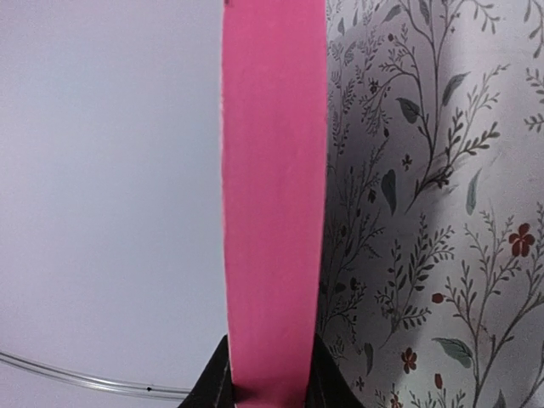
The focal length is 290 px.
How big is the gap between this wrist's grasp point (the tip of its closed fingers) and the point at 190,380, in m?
0.778

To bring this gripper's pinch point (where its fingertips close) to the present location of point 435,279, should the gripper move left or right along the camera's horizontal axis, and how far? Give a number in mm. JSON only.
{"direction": "right", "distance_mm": 95}

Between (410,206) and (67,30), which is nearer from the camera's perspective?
(410,206)

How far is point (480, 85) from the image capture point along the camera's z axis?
11.8cm

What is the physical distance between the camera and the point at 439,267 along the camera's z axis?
0.468ft

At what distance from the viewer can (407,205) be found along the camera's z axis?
179 millimetres

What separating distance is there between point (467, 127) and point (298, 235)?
133mm

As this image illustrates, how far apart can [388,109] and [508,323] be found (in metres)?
0.174

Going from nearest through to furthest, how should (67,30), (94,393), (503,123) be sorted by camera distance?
1. (503,123)
2. (67,30)
3. (94,393)

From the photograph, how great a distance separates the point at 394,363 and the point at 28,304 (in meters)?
0.849

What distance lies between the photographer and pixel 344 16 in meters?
0.294

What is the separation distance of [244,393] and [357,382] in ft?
0.606

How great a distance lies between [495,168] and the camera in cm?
11.0

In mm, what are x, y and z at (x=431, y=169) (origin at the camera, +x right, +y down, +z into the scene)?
(99, -19, 158)

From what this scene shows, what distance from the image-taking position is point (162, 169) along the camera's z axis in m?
0.538

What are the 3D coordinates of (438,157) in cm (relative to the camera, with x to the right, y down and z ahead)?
(10.1, -2.5, 15.3)

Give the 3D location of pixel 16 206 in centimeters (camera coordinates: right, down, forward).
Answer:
(-58.9, 1.6, 49.7)

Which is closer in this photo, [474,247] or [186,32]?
[474,247]

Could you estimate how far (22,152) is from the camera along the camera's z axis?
472 mm

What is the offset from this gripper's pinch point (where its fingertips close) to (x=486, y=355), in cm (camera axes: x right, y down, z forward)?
(10.3, 2.2, 0.3)

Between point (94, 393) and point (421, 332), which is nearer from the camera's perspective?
point (421, 332)

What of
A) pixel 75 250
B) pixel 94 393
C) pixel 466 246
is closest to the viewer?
pixel 466 246

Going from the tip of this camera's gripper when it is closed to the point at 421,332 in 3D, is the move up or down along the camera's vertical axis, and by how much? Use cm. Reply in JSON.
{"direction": "down", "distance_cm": 2.9}

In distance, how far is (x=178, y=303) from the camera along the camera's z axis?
61.6 cm

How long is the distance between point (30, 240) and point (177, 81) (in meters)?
0.510

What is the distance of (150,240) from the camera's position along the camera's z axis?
1.868ft

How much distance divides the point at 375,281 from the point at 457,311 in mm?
85
